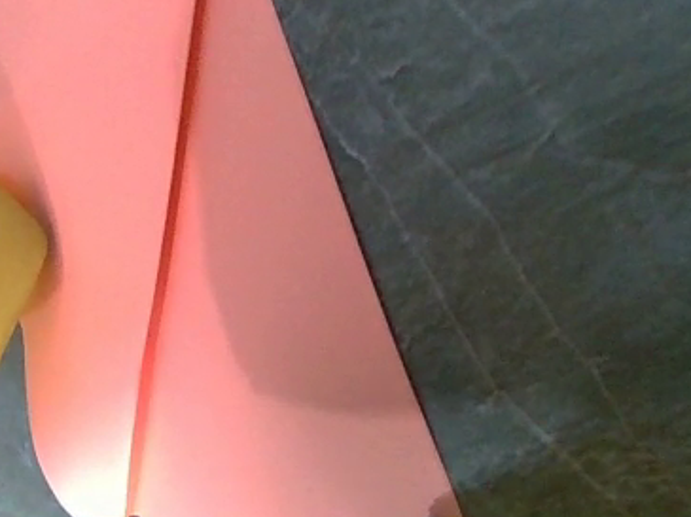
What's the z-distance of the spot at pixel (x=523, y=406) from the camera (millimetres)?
~77 millimetres

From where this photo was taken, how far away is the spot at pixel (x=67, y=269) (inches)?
~5.0 inches

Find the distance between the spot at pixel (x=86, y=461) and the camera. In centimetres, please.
~15.6 centimetres

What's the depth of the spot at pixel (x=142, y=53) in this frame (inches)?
~3.7 inches

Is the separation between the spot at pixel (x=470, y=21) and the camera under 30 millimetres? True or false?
False

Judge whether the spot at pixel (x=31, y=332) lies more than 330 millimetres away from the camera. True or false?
False

